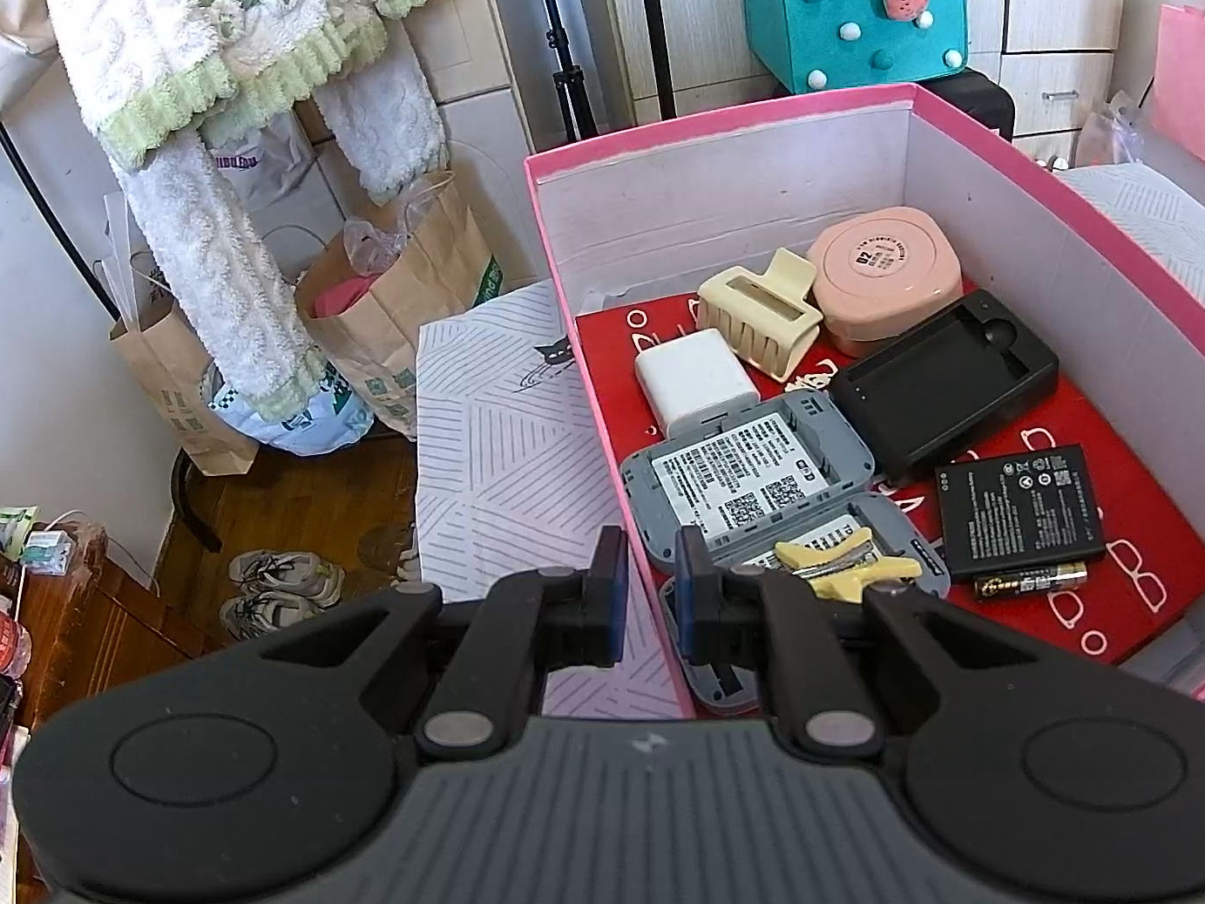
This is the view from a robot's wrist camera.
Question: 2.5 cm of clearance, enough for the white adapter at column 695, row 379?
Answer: No.

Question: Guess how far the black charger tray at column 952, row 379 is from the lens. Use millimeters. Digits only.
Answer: 251

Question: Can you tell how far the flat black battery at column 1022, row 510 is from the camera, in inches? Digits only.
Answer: 8

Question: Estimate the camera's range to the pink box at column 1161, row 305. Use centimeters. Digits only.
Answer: 18

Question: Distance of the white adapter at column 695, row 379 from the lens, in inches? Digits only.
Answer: 11

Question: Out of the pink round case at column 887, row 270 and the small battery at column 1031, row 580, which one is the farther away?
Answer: pink round case

